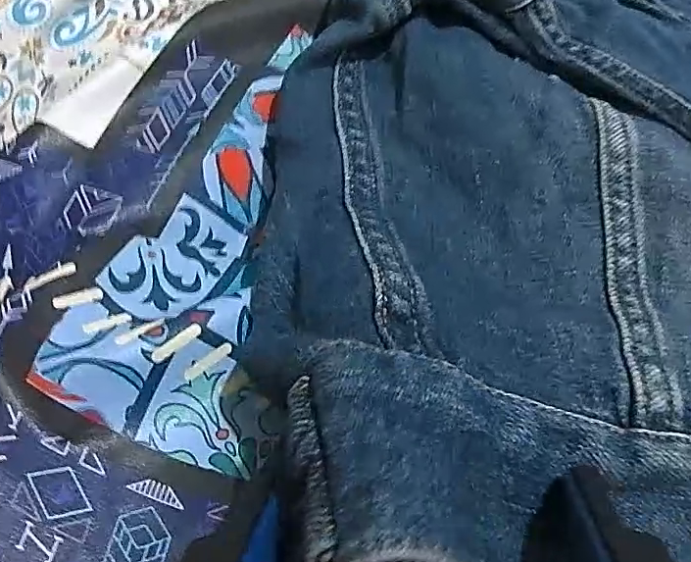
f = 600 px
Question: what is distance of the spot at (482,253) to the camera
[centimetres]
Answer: The z-distance from the camera to the spot at (482,253) is 15.4 centimetres.

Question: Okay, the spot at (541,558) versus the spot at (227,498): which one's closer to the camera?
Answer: Depth-wise, of the spot at (541,558) and the spot at (227,498), the nearer is the spot at (541,558).

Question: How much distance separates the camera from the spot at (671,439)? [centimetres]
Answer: The range from the camera to the spot at (671,439) is 11.6 centimetres.

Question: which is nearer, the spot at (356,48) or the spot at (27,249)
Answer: From the camera's viewpoint, the closer of the spot at (356,48) and the spot at (27,249) is the spot at (27,249).

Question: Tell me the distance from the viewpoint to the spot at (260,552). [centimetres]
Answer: The spot at (260,552) is at a depth of 9.0 centimetres.

